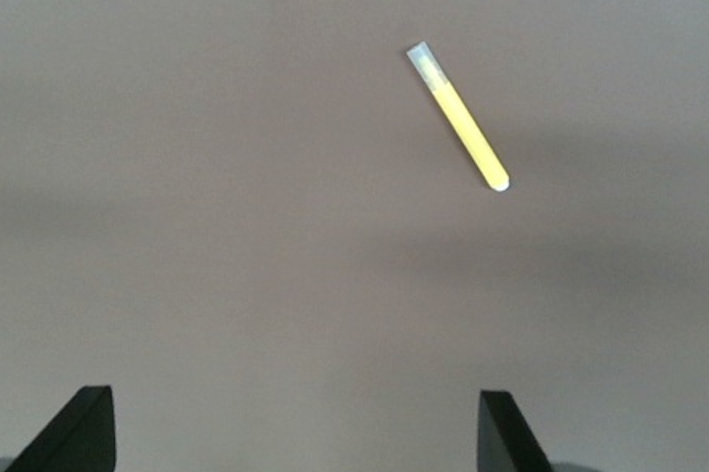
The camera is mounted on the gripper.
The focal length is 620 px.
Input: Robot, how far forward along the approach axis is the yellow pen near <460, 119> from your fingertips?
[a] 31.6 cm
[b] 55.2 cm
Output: [a] 31.6 cm
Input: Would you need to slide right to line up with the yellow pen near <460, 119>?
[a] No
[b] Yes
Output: [b] Yes
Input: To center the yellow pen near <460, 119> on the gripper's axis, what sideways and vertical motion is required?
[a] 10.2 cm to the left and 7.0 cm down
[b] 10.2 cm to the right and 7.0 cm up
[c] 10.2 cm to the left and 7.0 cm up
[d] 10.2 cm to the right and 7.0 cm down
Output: [b] 10.2 cm to the right and 7.0 cm up
